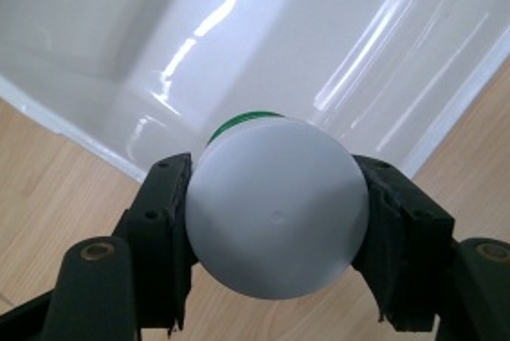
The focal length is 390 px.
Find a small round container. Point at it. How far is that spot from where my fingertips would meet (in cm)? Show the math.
Where the fingertips would meet: pixel (264, 206), depth ≈ 11.4 cm
Small round container: pixel (276, 197), depth ≈ 8.8 cm
Forward = object depth - fingertip depth = 8.8 - 11.4 = -2.6 cm
Right of the fingertips ≈ 0.1 cm
Down from the fingertips ≈ -0.4 cm
Distance = √(forward² + right² + down²) = √((-2.6)² + 0.1² + (-0.4)²) = 2.6 cm
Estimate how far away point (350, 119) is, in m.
0.269
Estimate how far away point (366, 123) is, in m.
0.269
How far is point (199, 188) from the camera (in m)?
0.088
